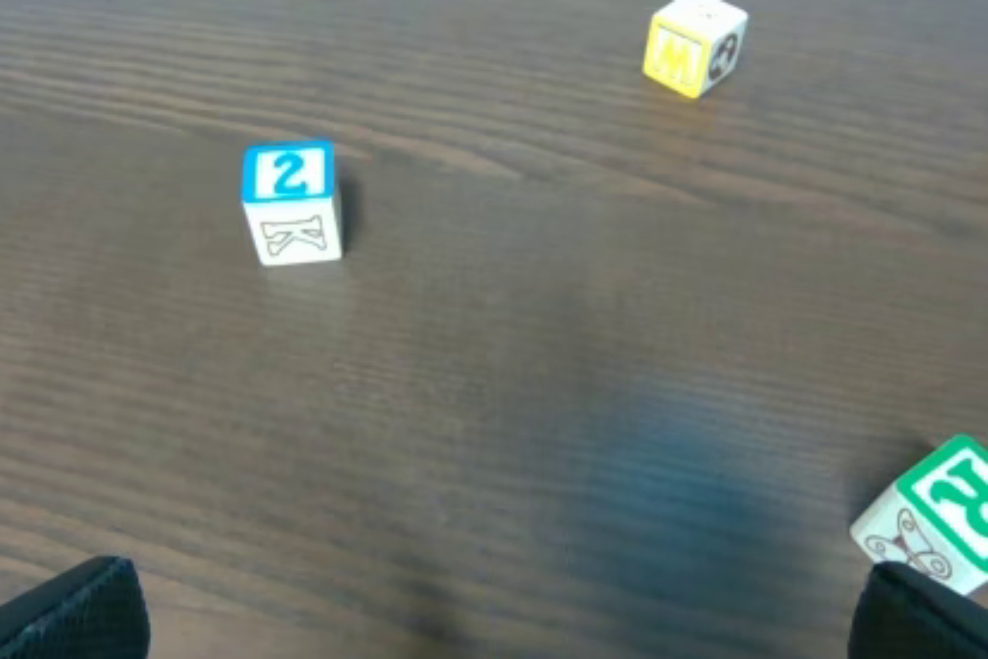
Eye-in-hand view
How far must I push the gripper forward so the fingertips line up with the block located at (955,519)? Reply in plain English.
The remaining forward travel before the fingers are even with the block located at (955,519) is 8.0 cm.
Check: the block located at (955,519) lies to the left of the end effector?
No.
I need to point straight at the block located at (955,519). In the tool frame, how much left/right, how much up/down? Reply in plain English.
The in-plane displacement from the gripper axis to the block located at (955,519) amounts to 11.5 cm to the right and 5.4 cm down.
